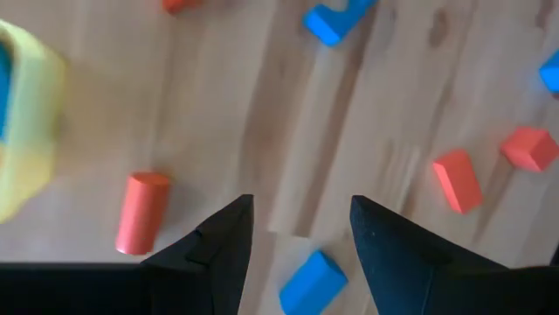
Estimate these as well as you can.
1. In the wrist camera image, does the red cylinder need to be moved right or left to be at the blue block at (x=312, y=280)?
right
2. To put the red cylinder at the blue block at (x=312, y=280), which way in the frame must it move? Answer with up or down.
down
